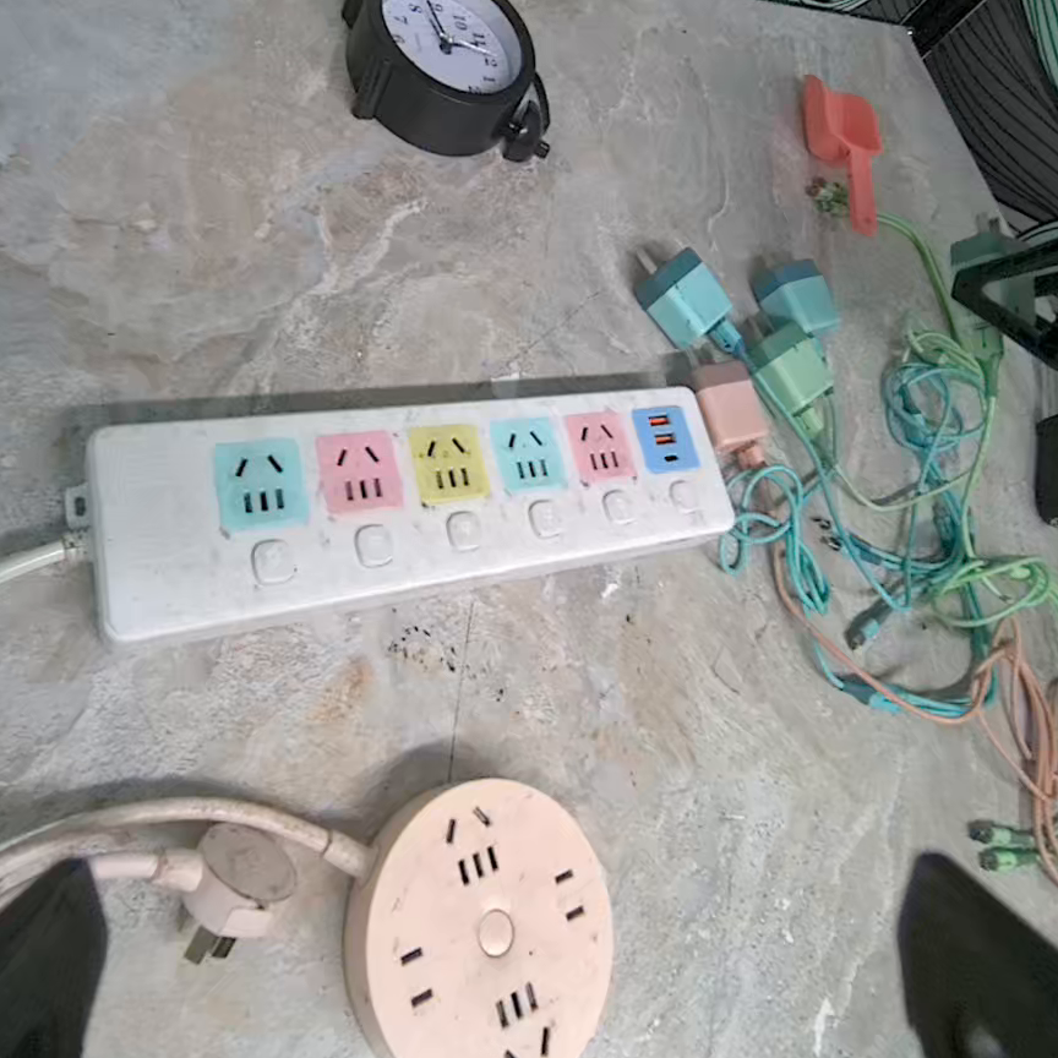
Suppose the image is rotated 180 degrees. Which of the black clock at [441, 53] or the white power strip at [278, 517] would end up nearer the top edge?
the white power strip
Wiping the photo from its left edge toward its right edge, which gets reached sooner, the black clock at [441, 53] or the white power strip at [278, 517]?
the white power strip
If the wrist rolled 180 degrees so the camera is upside down, would the black clock at [441, 53] show up to the right or left of the white power strip at [278, 517]?
left
Taking the top-left corner as the origin, which would have the minimum y pixel coordinate, the black clock at [441, 53] or the white power strip at [278, 517]?
the black clock
